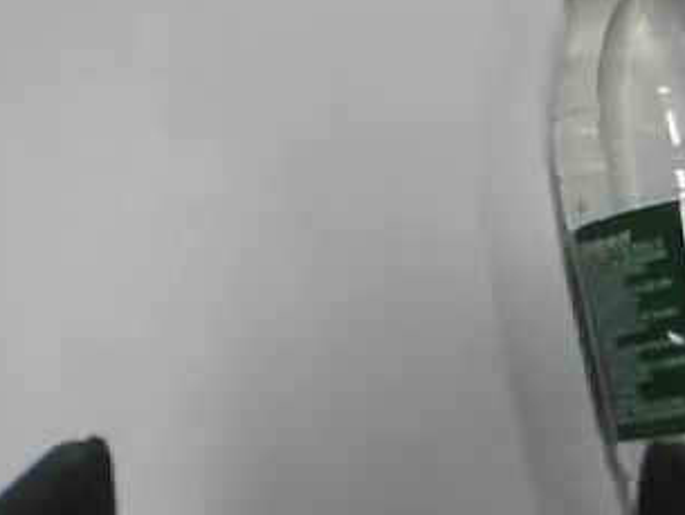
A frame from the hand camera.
How much distance separates the camera from point <403, 75>?
A) 310 mm
B) 35 mm
C) 150 mm
D) 72 mm
A)

I need to know: is point <668, 100> over 400 mm from the camera?
A) No
B) Yes
A)

How far does the camera sit from point <535, 205>?
A) 453 mm
B) 138 mm
C) 205 mm
D) 304 mm
D)

What's the depth to point <448, 396>?
A) 544 mm
B) 294 mm
C) 1005 mm
B)

What depth does the camera see point <492, 453> at?
A) 532 mm
B) 969 mm
C) 161 mm
D) 292 mm
D)

Guess how far point <445, 14> is from the lens.
A) 1212 mm
B) 616 mm
C) 314 mm
D) 2381 mm
C)

